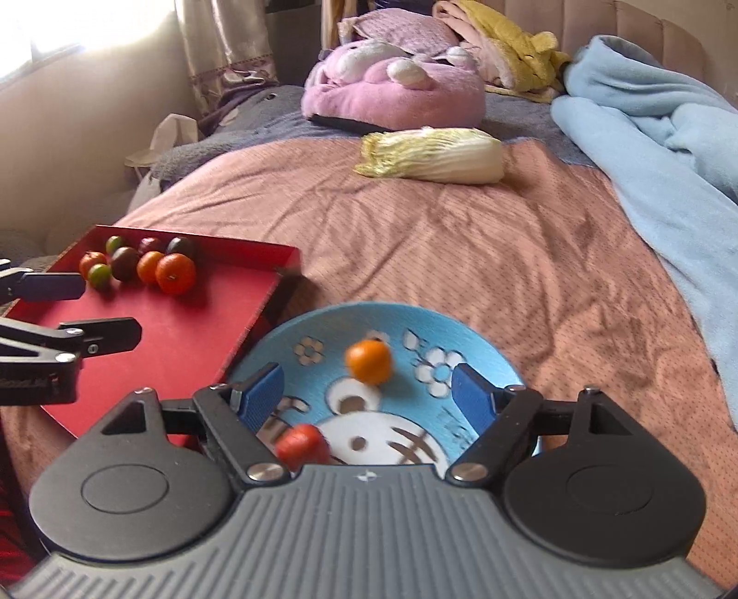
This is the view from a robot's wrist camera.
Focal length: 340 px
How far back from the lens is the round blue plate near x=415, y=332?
26.3 cm
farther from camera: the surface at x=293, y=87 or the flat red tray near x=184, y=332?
the surface at x=293, y=87
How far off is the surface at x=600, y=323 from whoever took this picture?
25.6 cm
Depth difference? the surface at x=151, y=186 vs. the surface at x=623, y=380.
64.2 cm
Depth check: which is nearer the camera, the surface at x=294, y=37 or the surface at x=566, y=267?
the surface at x=566, y=267
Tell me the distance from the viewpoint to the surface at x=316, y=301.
29.8 cm
